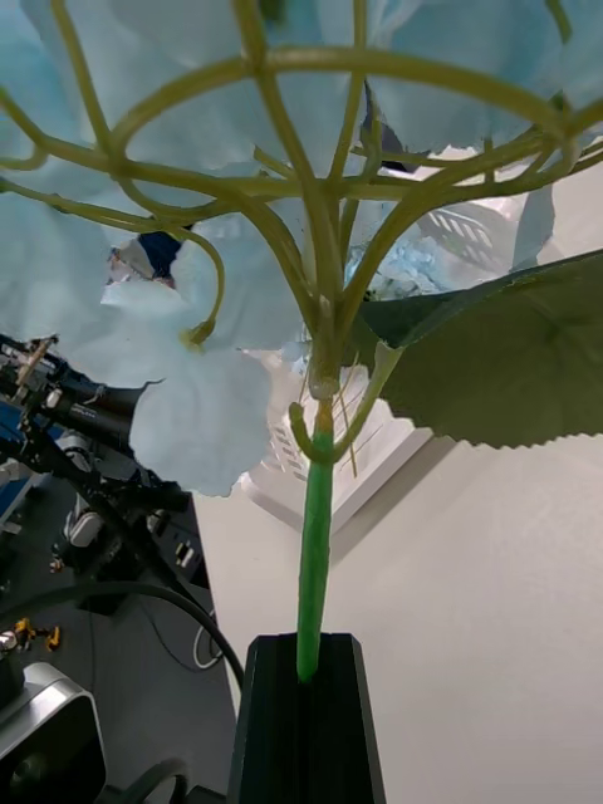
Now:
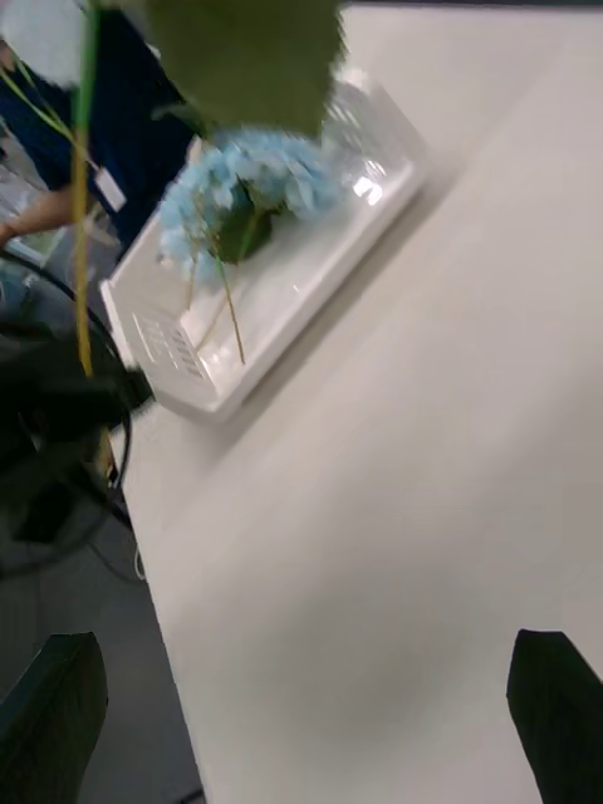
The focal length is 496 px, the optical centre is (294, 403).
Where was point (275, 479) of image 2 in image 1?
[389, 607]
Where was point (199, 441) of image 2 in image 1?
[299, 549]
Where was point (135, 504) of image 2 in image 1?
[223, 608]
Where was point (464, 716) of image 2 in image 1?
out of view
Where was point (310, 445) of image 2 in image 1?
[432, 574]
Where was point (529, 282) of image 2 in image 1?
out of view
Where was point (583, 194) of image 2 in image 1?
out of view
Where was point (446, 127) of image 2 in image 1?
[582, 246]
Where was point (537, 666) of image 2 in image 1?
on the gripper
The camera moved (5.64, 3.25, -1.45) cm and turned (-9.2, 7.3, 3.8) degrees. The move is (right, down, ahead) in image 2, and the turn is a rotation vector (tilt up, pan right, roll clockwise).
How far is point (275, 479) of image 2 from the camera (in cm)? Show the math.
Match in image 1: (389, 607)
Lens distortion: small
Without the rotation = (389, 607) rotated by (9.2, -7.3, -3.8) degrees = (331, 512)
Disparity in x = 331 − 275 = 56 px
Pixels from centre = 331 − 294 = 37 px
Depth = (focal length × move right − pixels from centre × move ahead) / disparity = (496 × 5.64 − 37 × (-1.45)) / 56 = (2797.44 − (-53.65)) / 56 = 2851.09 / 56 = 50.9 cm
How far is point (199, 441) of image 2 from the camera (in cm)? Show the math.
Match in image 1: (299, 549)
Lens distortion: small
Without the rotation = (299, 549) rotated by (9.2, -7.3, -3.8) degrees = (243, 468)
Disparity in x = 243 − 199 = 44 px
Pixels from centre = 243 − 294 = -51 px
Depth = (focal length × move right − pixels from centre × move ahead) / disparity = (496 × 5.64 − (-51) × (-1.45)) / 44 = (2797.44 − 73.95) / 44 = 2723.49 / 44 = 61.9 cm
